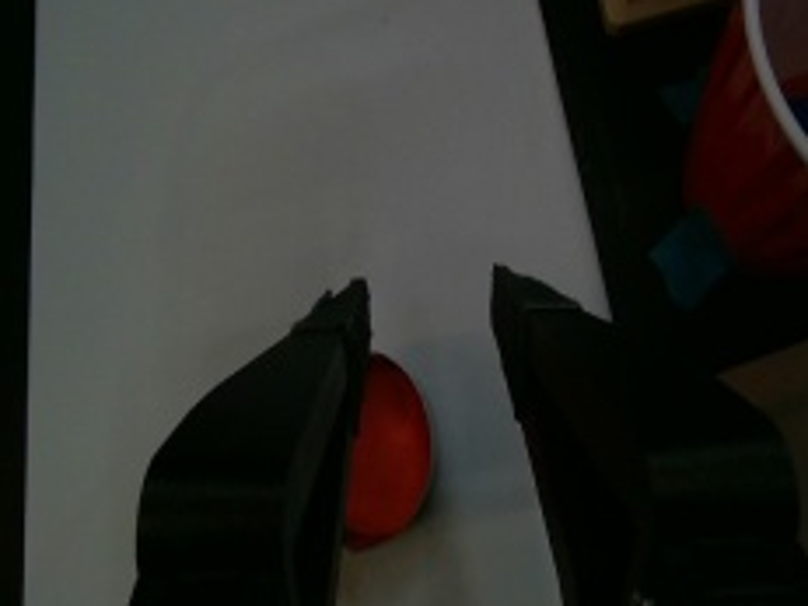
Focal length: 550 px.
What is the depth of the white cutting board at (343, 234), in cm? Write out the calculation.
Physical size: about 26.1 cm
Opposite edges: (33, 234), (589, 234)
Apparent size = 589 - 33 = 556 px
Distance from the camera = focal length * physical size / apparent size = 550 * 26.1 / 556 = 25.8 cm
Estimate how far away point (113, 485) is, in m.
0.23
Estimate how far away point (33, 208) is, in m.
0.27
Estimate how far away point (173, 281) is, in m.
0.25
